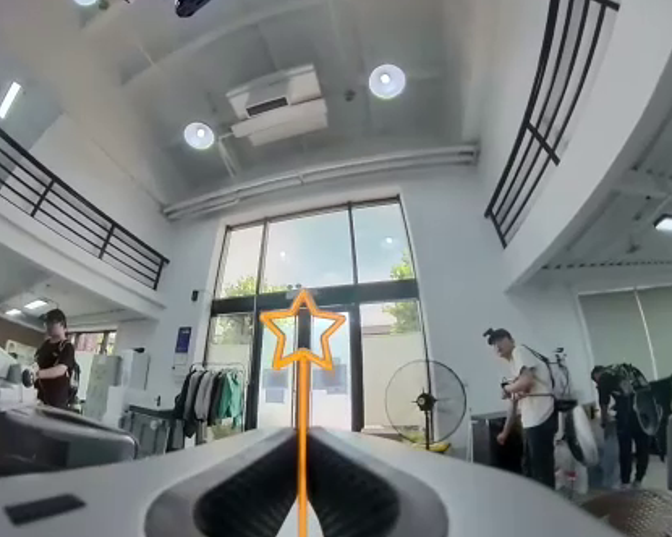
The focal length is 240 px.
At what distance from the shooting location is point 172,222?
16.449 feet

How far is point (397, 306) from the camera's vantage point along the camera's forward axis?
373.6 centimetres

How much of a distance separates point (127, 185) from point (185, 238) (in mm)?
1684

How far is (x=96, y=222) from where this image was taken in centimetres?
301.9

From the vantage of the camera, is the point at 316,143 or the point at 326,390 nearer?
the point at 326,390

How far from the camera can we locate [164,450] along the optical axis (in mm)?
2269

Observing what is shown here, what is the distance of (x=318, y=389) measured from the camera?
10.671 feet

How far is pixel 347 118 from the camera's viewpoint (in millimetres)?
4662

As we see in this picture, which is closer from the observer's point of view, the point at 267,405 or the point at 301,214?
the point at 267,405

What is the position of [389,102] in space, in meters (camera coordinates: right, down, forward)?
(1.087, -3.231, 4.408)

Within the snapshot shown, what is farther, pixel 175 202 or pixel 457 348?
pixel 175 202

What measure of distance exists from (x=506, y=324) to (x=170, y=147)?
7003 millimetres

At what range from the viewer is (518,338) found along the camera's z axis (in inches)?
115.03

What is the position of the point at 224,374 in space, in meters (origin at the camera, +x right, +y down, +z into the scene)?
(-1.562, 1.477, 2.981)

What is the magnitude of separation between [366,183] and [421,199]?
3.504ft

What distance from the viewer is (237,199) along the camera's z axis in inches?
185.90

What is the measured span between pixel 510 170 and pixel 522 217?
67.6 centimetres

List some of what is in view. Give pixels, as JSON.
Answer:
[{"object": "star stick", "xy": [301, 379]}]
